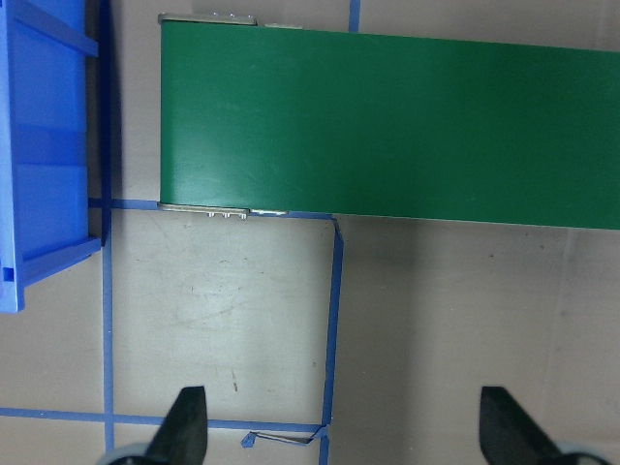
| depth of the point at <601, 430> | 51 centimetres. |
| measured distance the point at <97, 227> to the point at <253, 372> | 22 centimetres. |
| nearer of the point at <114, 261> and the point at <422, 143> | The point at <422, 143>. |
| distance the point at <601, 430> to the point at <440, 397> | 19 centimetres. |
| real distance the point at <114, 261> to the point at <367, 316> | 27 centimetres. |
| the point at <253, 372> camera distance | 49 centimetres. |
